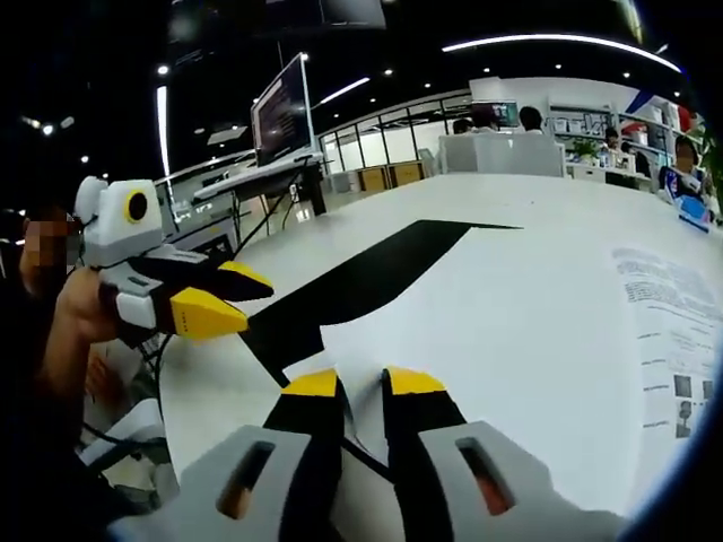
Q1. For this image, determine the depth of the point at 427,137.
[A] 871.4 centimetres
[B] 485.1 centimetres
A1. B

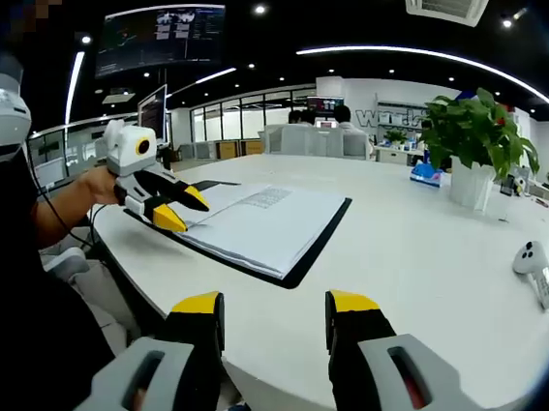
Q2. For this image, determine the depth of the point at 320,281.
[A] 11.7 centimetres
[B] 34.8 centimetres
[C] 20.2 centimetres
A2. C

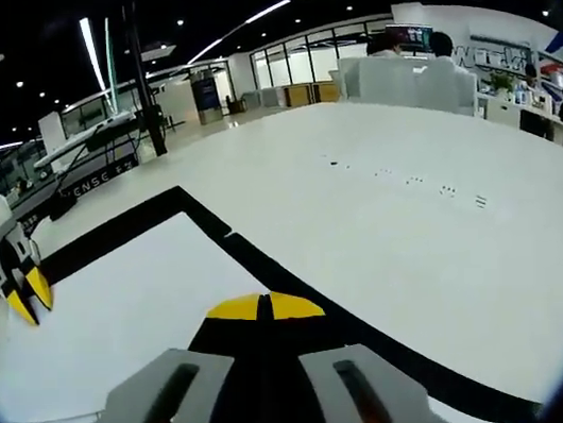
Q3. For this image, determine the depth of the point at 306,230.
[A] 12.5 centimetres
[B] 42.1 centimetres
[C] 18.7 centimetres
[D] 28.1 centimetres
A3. C

